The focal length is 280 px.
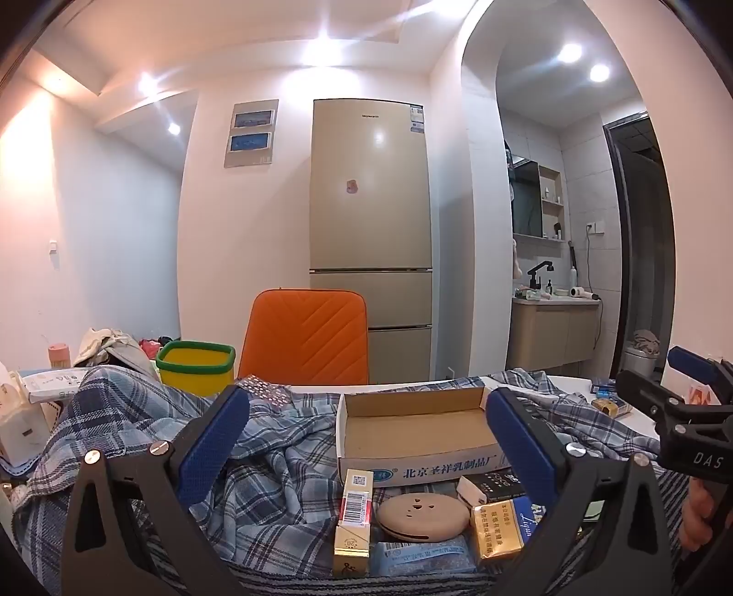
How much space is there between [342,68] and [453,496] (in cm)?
225.9

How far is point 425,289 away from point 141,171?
3335 mm

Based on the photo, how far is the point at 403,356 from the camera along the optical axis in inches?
47.90

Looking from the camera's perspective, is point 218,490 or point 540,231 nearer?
point 218,490

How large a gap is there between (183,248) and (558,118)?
3033mm

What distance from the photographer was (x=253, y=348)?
29.81 inches

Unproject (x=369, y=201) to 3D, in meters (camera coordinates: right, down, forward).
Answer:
(0.016, -0.439, 1.121)

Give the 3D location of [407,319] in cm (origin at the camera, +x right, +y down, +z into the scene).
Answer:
(18.2, 5.6, 120.0)

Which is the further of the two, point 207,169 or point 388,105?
point 207,169

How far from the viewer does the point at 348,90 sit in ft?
4.92

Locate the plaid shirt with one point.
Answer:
(284, 482)

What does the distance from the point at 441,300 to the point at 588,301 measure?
3.337 ft

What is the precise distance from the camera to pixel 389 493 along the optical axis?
0.24 meters

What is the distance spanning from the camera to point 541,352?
4.573 feet

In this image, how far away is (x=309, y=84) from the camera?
1459 millimetres

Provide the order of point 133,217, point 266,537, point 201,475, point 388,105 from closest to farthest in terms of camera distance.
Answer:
point 201,475 < point 266,537 < point 388,105 < point 133,217

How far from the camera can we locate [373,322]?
1.18m

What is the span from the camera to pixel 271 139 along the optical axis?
148.7 centimetres
